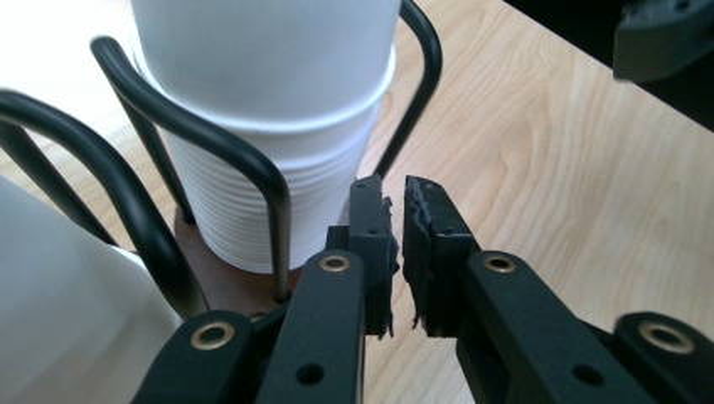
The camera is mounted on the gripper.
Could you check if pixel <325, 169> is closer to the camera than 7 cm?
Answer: Nope
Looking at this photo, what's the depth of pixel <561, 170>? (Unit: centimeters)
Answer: 28.6 cm from the camera.
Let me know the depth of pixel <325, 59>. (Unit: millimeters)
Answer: Approximately 88 mm.
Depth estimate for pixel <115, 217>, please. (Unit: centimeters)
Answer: 19.8 cm from the camera.
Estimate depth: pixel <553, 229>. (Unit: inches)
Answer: Approximately 10.0 in.
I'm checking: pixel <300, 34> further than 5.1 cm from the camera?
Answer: Yep
